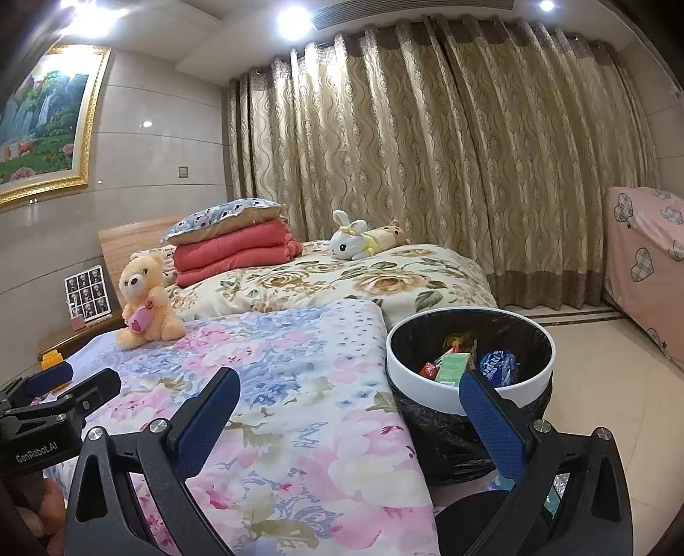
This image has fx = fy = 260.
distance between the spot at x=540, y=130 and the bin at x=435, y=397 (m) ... 1.82
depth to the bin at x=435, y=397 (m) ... 0.20
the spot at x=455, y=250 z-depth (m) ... 1.53
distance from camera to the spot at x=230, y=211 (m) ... 1.01
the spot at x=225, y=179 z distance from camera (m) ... 1.91
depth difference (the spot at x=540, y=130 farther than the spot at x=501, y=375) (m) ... 0.82
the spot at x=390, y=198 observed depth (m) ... 1.60
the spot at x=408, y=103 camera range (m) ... 1.38
